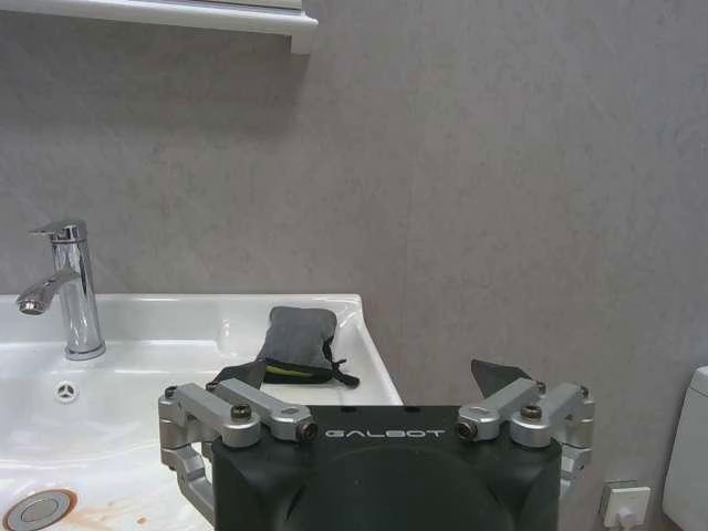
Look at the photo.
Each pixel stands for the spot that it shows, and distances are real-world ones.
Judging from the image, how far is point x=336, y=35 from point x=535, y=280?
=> approx. 0.523 m
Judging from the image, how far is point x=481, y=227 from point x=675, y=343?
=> approx. 0.480 m
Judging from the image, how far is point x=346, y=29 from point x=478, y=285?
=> approx. 0.462 m
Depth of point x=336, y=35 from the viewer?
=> approx. 0.627 m
